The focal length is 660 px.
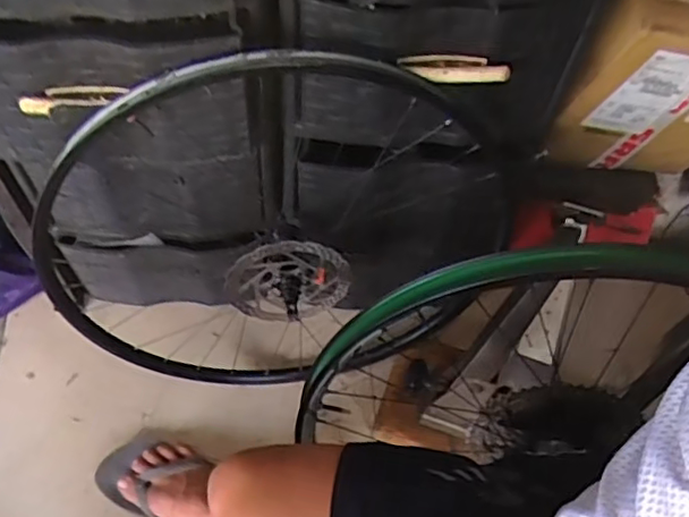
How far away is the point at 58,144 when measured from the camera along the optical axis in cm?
72.6

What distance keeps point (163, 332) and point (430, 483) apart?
68.9 cm

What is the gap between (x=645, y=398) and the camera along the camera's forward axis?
2.440 feet

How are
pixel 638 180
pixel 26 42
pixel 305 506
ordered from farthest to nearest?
1. pixel 638 180
2. pixel 26 42
3. pixel 305 506

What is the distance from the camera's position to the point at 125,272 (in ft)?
3.328

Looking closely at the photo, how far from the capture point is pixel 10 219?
2.927 feet

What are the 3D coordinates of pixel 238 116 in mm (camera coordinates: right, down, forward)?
(-116, -156, 719)

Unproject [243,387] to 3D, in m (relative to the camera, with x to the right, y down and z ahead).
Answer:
(-0.162, 0.205, 1.048)

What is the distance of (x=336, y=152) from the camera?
80.7 cm

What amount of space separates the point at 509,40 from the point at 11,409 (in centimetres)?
90.7

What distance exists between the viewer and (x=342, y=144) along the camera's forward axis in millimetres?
810

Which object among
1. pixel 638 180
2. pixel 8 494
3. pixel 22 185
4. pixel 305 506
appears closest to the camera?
pixel 305 506

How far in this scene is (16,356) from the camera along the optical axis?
1070 mm

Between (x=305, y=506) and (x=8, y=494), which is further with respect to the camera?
(x=8, y=494)

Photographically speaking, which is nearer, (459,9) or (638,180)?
(459,9)

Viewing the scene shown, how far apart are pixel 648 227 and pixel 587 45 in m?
0.465

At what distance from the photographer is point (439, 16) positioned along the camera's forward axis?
0.647m

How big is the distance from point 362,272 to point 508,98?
36.2 cm

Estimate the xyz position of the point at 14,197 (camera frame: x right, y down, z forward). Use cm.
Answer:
(-43.4, -8.0, 86.4)

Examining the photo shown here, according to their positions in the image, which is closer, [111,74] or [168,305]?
[111,74]

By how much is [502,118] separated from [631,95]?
0.638 feet

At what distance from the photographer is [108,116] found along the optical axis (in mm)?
635

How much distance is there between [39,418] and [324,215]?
566 mm
